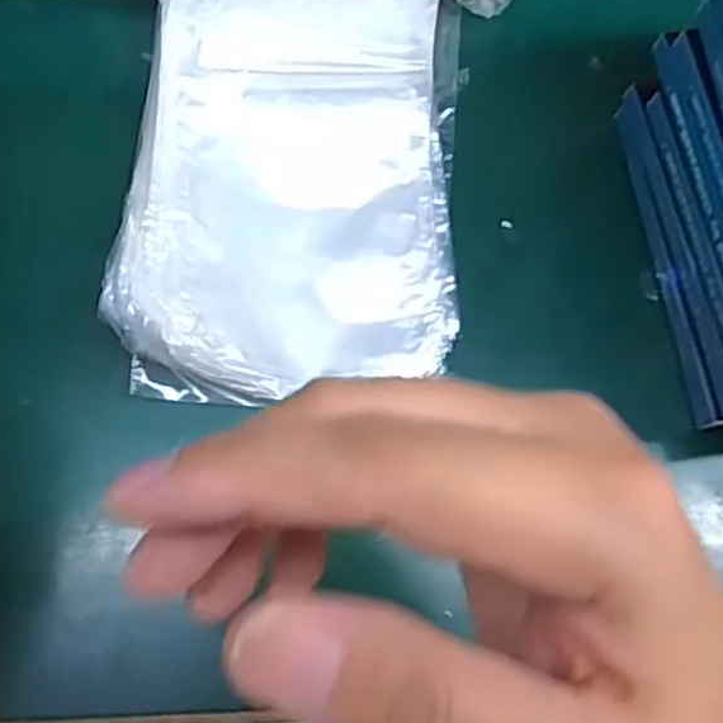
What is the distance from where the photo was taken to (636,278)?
0.345 meters

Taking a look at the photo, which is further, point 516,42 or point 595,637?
point 516,42

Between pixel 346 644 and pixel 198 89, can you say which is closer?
pixel 346 644

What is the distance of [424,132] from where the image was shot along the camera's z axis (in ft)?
1.068

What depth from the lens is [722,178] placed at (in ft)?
0.965

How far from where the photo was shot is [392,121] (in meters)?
0.327

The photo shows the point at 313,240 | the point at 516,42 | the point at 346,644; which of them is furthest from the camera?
the point at 516,42

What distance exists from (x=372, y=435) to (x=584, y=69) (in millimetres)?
290

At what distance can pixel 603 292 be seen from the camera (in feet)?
1.118

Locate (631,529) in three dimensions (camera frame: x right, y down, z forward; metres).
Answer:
(0.040, 0.025, 0.133)

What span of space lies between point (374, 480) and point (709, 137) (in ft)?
0.746

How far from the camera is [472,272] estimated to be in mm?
334

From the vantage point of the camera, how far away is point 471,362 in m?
0.325

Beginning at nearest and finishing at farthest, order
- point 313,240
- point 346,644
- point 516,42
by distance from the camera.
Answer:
point 346,644
point 313,240
point 516,42

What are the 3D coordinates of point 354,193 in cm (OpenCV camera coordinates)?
(-0.3, -6.6, 32.2)

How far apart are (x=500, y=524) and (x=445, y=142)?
0.810 feet

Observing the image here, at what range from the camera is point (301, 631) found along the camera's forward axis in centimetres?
12.1

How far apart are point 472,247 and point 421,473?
0.221 metres

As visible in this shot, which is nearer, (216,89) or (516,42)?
(216,89)

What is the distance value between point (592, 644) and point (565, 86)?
0.286 metres

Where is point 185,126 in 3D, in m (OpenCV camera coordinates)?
(-0.069, -0.092, 0.314)

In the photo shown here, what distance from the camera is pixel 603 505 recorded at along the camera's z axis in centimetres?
13.2

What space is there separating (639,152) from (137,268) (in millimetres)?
205
